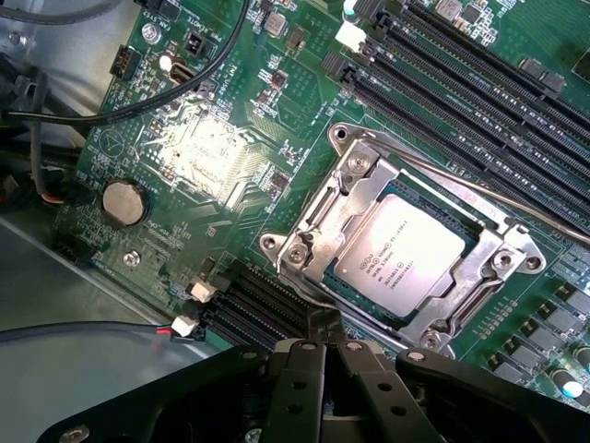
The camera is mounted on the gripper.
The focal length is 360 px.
### Depth to the spot at pixel (395,140), please. [millimeters] No need to be exact. Just the number.
142

### Depth to the spot at pixel (197,208), please. [millimeters] No need to be exact. Just the number.
164

### Depth to the spot at pixel (584,154), please. [millimeters] No need to be exact. Just the number.
128

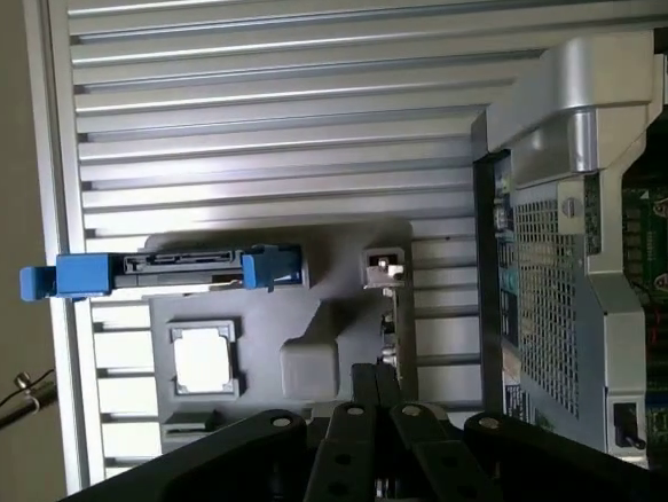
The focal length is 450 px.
### Depth to the spot at pixel (312,147), please. [millimeters] No need to be exact. Just the number.
364

### Depth to the spot at pixel (336,213), please. [millimeters] No need to be exact. Just the number.
365

### Depth to the spot at pixel (510,346), please. [millimeters] No need to be exact. Just the number.
321

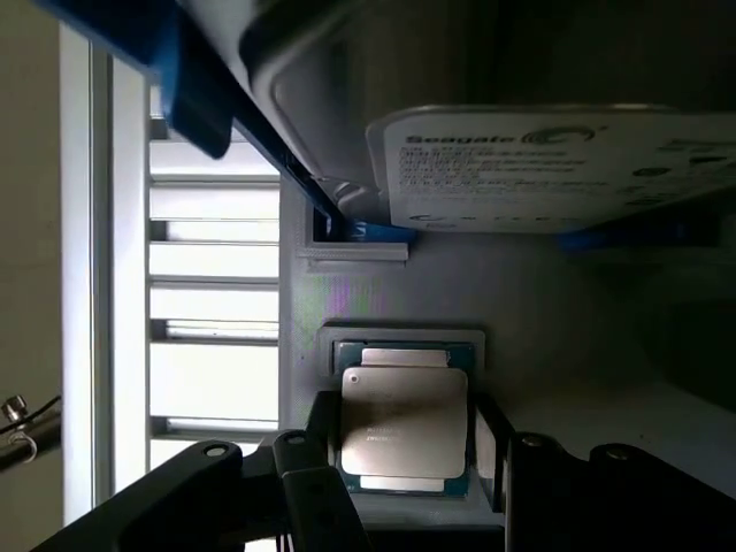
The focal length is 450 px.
### Depth to the spot at pixel (610,276), please. [millimeters] No need to be exact. Just the number.
163

### Depth to the spot at pixel (522,219), please. [millimeters] No need to be exact. Just the number.
122

### Depth to the spot at pixel (177,208), please. [millimeters] No need to be exact. Just the number.
179

